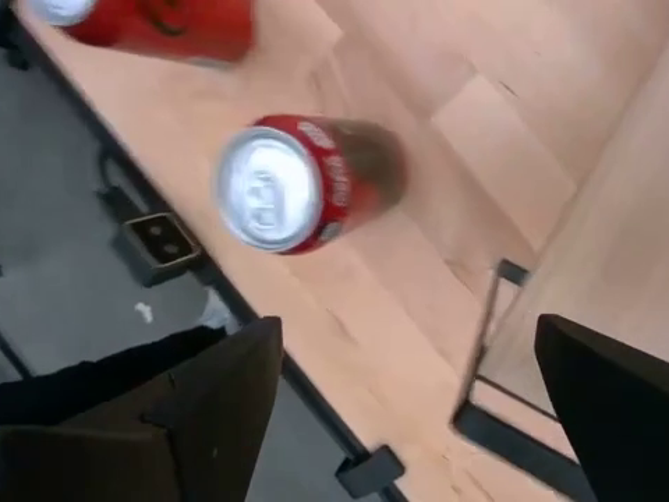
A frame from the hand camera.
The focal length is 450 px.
the can at (197, 29) offset left or right of the gripper	11.0 centimeters to the left
the red canned beverage at (311, 175) gripper-relative location	3.5 centimeters to the left, 2.1 centimeters up, 9.0 centimeters forward
the can at (197, 29) forward separation from the jaw tips along the gripper's axis	18.8 centimeters
